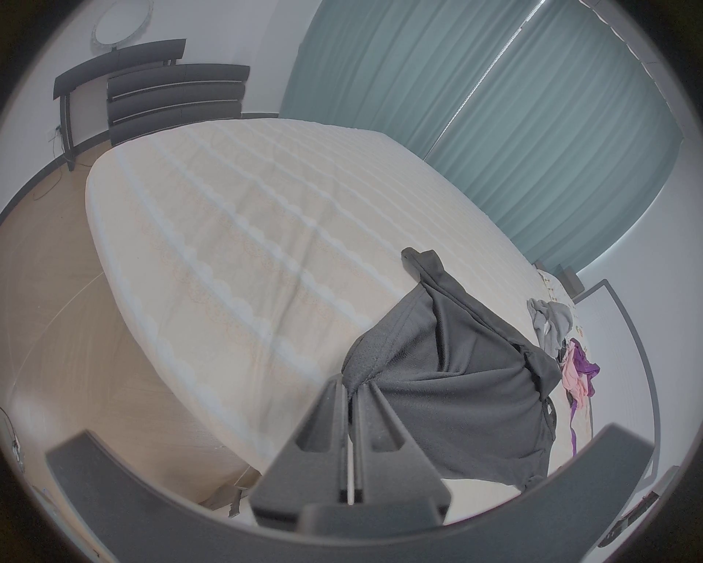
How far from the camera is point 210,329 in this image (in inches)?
5.46

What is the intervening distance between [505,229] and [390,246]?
1.590m

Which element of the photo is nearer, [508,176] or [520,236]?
[508,176]

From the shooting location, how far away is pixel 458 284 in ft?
0.976

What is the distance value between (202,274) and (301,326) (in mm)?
112

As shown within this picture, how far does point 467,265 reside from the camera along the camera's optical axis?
41.0 cm

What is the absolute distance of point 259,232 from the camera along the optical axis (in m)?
0.213

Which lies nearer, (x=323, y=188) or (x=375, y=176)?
(x=323, y=188)

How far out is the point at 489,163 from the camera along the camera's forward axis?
1.069m

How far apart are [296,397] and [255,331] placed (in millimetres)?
68

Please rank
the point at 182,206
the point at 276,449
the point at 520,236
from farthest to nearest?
the point at 520,236, the point at 182,206, the point at 276,449

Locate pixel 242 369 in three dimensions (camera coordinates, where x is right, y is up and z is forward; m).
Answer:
(-0.089, -0.072, 0.135)

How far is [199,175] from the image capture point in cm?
21.6

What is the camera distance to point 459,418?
169 millimetres

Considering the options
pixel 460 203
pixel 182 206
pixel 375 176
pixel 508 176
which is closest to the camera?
pixel 182 206

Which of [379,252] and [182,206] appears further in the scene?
[379,252]

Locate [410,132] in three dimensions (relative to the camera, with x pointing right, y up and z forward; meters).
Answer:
(0.474, 1.174, 1.223)

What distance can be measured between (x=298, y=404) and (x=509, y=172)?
5.774ft

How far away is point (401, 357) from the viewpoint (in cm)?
18.5

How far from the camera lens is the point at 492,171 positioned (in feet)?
3.590

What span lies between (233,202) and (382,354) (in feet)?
0.853

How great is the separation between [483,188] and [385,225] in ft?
4.704

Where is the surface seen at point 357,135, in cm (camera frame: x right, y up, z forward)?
(2.9, 65.0, 72.1)
